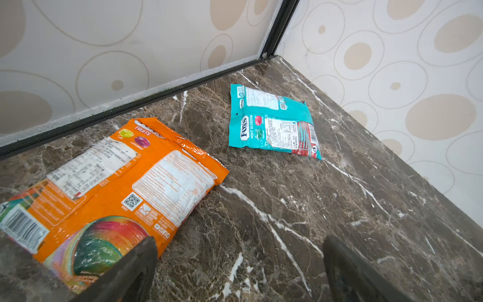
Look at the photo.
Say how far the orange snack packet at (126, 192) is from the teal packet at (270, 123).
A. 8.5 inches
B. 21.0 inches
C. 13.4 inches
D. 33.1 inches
A
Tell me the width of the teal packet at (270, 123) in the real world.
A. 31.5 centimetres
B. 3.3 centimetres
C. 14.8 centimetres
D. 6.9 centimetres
C
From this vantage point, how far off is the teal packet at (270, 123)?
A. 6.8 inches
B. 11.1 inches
B
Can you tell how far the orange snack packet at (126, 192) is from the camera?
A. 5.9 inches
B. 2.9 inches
A
